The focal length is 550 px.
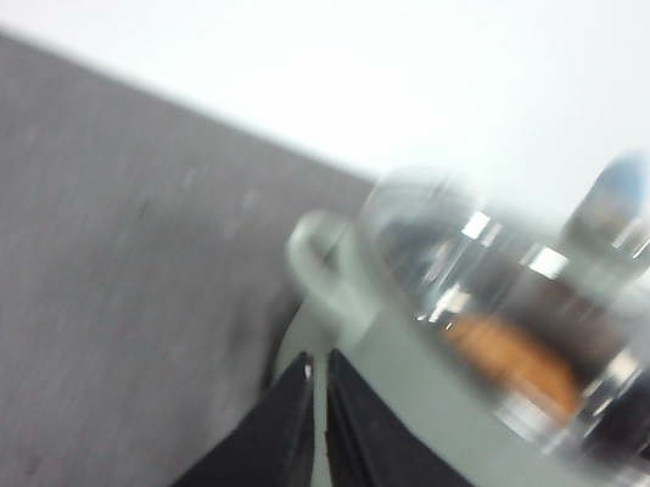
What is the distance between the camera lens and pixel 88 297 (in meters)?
0.35

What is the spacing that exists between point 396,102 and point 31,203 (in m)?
0.48

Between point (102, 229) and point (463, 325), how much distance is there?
272 mm

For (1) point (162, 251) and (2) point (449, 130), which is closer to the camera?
(1) point (162, 251)

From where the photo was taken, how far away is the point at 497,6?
67.5 centimetres

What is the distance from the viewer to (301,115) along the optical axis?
73.8 centimetres

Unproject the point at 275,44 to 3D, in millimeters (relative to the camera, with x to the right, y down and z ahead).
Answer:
(-61, -247, 683)

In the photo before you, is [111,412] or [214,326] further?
[214,326]

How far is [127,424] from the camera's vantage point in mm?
292

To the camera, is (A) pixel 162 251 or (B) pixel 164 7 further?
(B) pixel 164 7

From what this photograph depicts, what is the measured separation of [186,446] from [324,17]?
537 millimetres

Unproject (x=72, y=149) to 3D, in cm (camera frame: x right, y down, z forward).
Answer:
(-22.7, -8.5, 49.9)

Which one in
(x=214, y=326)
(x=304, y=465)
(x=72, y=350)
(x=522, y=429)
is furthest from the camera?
(x=214, y=326)

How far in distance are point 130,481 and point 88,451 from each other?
0.03m

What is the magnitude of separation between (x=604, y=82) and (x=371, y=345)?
66.2 cm

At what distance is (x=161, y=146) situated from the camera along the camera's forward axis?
1.913 ft

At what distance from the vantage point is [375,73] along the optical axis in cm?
71.5

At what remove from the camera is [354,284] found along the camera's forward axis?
0.27m

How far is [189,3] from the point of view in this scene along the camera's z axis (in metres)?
0.65

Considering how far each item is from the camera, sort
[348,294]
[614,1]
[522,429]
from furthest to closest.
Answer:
[614,1] > [348,294] > [522,429]

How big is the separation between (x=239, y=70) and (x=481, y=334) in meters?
0.50

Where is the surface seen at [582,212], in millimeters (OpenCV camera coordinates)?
(135, -16, 290)

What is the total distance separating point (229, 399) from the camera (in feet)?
1.10
